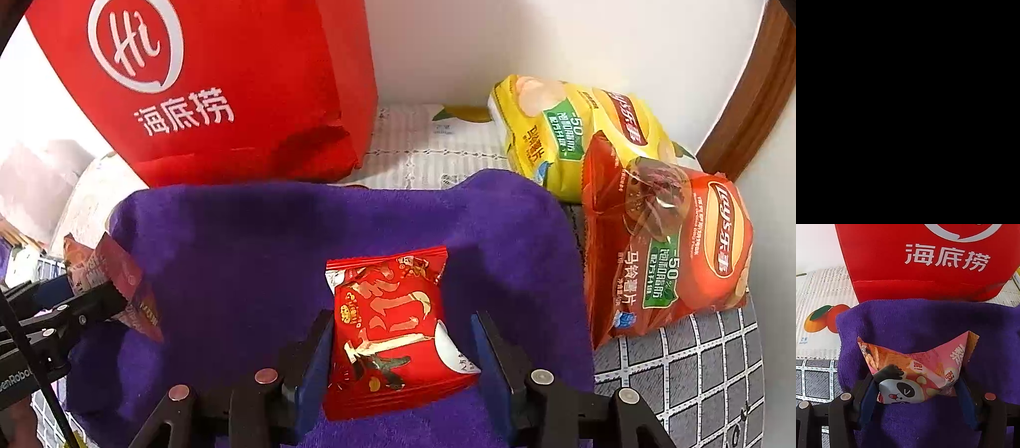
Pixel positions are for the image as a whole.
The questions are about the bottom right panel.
Question: The red paper bag @ x=943, y=232 and the purple towel @ x=919, y=325: distance?
Answer: 11.0 centimeters

Question: Find the depth of the pink snack packet @ x=919, y=366.
Answer: 9.2 centimeters

Question: What is the distance between the camera and pixel x=809, y=361?
Answer: 16.7 centimeters

